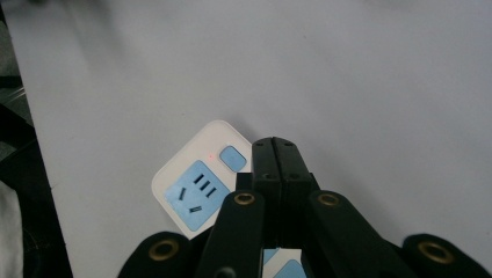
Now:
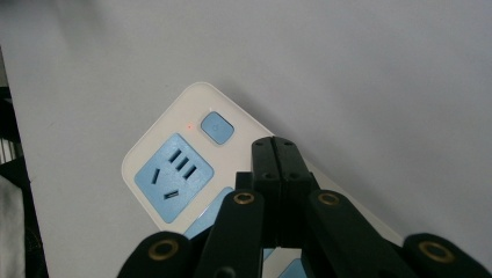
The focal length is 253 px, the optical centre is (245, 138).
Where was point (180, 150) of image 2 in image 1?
[203, 174]
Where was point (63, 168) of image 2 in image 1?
[84, 178]
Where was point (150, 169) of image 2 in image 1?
[177, 188]
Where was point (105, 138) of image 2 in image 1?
[125, 154]
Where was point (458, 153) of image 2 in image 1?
[402, 187]
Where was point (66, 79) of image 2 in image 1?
[86, 97]
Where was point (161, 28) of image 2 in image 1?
[178, 62]
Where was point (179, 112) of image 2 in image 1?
[201, 143]
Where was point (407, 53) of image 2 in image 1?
[373, 110]
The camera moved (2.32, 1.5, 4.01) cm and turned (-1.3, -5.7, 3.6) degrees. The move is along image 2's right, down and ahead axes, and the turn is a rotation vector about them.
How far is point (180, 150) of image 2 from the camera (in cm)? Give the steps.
In image 1: (203, 174)
Lens distortion: small
With the camera's turn undone = (203, 174) rotated by (1.3, 5.7, -3.6) degrees = (231, 170)
Disparity in x = 231 - 180 = 51 px
Pixels from centre = 231 - 245 = -14 px
Depth = (focal length * move right - pixels from centre * move ahead) / disparity = (253 * 2.32 - (-14) * 4.01) / 51 = (586.96 - (-56.14)) / 51 = 643.1 / 51 = 12.6 cm
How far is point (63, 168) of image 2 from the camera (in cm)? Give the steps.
In image 1: (84, 178)
Lens distortion: small
With the camera's turn undone = (84, 178) rotated by (1.3, 5.7, -3.6) degrees = (120, 179)
Disparity in x = 120 - 63 = 57 px
Pixels from centre = 120 - 245 = -125 px
Depth = (focal length * move right - pixels from centre * move ahead) / disparity = (253 * 2.32 - (-125) * 4.01) / 57 = (586.96 - (-501.25)) / 57 = 1088.21 / 57 = 19.1 cm
